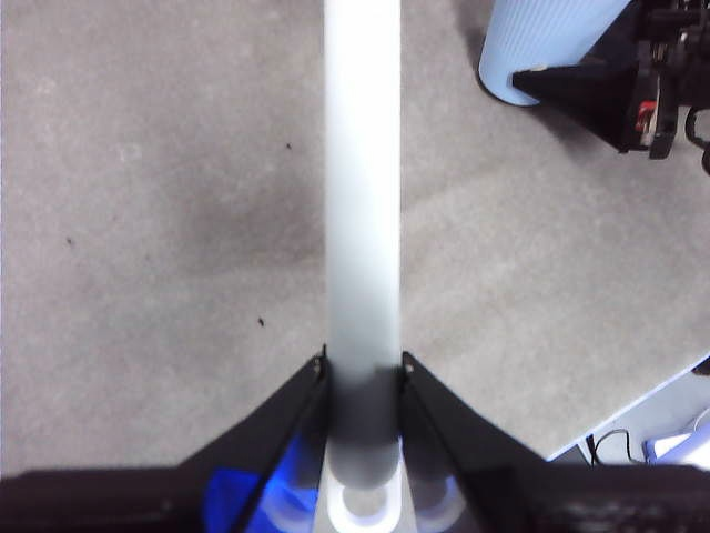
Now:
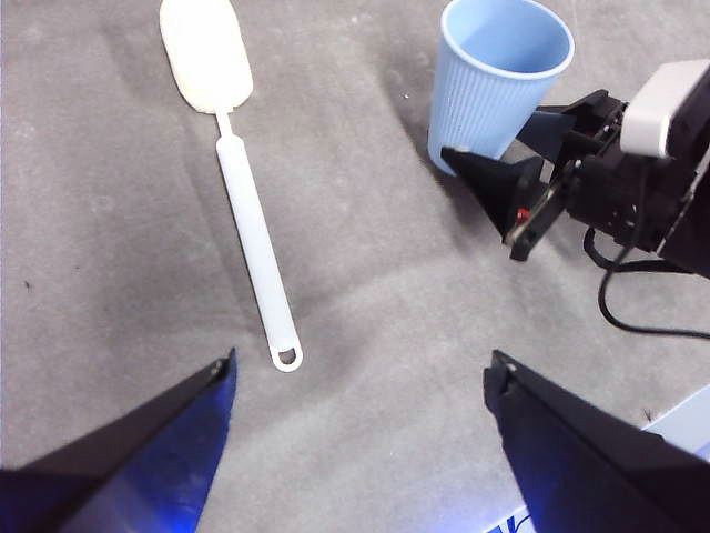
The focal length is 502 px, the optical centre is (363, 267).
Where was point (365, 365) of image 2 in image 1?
[415, 294]
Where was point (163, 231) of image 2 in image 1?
[194, 174]
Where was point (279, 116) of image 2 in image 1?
[300, 36]
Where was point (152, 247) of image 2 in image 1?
[184, 191]
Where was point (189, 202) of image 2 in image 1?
[216, 141]
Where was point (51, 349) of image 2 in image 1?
[100, 301]
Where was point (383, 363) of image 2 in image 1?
[434, 290]
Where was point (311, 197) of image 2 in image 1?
hidden
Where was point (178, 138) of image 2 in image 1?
[197, 74]
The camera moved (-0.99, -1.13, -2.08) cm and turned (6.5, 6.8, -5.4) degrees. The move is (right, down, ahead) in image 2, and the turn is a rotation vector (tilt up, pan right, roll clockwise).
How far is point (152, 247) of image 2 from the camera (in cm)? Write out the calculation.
Same point in image 1: (184, 191)
Lens distortion: small
Without the rotation = (184, 191) rotated by (-6.5, -6.8, 5.4) degrees = (122, 226)
Shift in x = 122 - 152 = -30 px
Pixels from centre = 122 - 363 = -241 px
Depth = (focal length * move right - pixels from centre * move ahead) / shift = (502 * (-0.99) - (-241) * (-2.08)) / (-30) = (-496.98 - 501.28) / (-30) = -998.26 / (-30) = 33.3 cm
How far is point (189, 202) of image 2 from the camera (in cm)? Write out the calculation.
Same point in image 1: (216, 141)
Lens distortion: small
Without the rotation = (216, 141) rotated by (-6.5, -6.8, 5.4) degrees = (163, 180)
Shift in x = 163 - 189 = -26 px
Pixels from centre = 163 - 363 = -200 px
Depth = (focal length * move right - pixels from centre * move ahead) / shift = (502 * (-0.99) - (-200) * (-2.08)) / (-26) = (-496.98 - 416) / (-26) = -912.98 / (-26) = 35.1 cm
